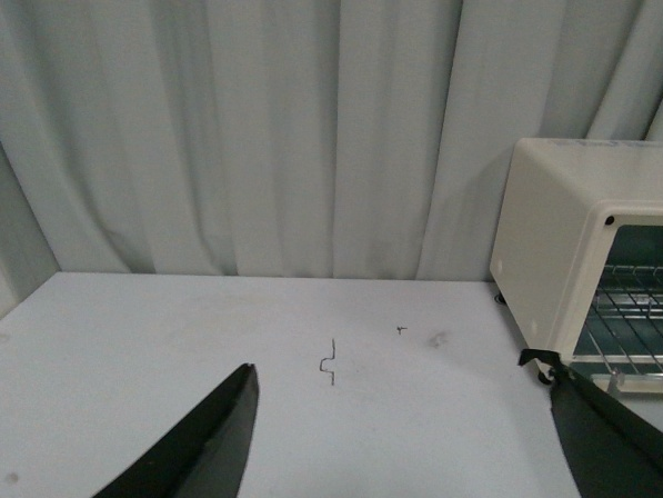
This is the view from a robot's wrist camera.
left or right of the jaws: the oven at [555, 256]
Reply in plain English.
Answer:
Right for the oven at [555, 256].
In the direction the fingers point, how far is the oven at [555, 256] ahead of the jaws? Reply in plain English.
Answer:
27.0 cm in the pointing direction.
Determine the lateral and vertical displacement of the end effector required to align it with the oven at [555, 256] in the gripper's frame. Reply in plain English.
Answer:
The gripper should go 17.0 cm right and 11.4 cm down.
